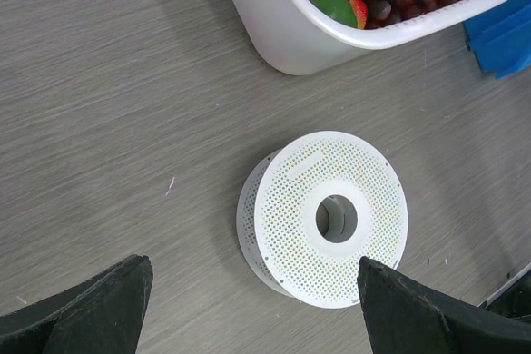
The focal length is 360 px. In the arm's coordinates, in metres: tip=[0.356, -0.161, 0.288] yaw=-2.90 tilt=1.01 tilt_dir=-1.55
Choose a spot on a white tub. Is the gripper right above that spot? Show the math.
White tub: at (291, 34)
Spot straight below the gripper: (176, 256)
Offset right in the picture ≈ 0.095 m
Offset up in the picture ≈ 0.222 m
Picture right, in the arm's axes = (cos(yaw), sin(yaw)) = (cos(-2.90), sin(-2.90)) = (-0.971, -0.239)
Picture up, in the arm's axes = (-sin(yaw), cos(yaw)) = (0.239, -0.971)
Move = offset right · picture right + offset up · picture up = 0.095 · (-0.971, -0.239) + 0.222 · (0.239, -0.971) = (-0.039, -0.238) m
New position = tip + move = (0.356, -0.161) + (-0.039, -0.238) = (0.317, -0.399) m
Distance to move = √((-0.039)² + (-0.238)²) = 0.241 m
Lined up (within 0.02 m)? 0.241 ≥ 0.02, so no
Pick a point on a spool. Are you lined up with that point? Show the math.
Spool: at (348, 183)
Spot straight below the gripper: (176, 256)
Offset right in the picture ≈ 0.182 m
Offset up in the picture ≈ 0.083 m
Picture right, in the arm's axes = (cos(yaw), sin(yaw)) = (cos(-2.90), sin(-2.90)) = (-0.971, -0.239)
Picture up, in the arm's axes = (-sin(yaw), cos(yaw)) = (0.239, -0.971)
Move = offset right · picture right + offset up · picture up = 0.182 · (-0.971, -0.239) + 0.083 · (0.239, -0.971) = (-0.157, -0.124) m
New position = tip + move = (0.356, -0.161) + (-0.157, -0.124) = (0.199, -0.285) m
Distance to move = √((-0.157)² + (-0.124)²) = 0.200 m
Lined up (within 0.02 m)? 0.200 ≥ 0.02, so no
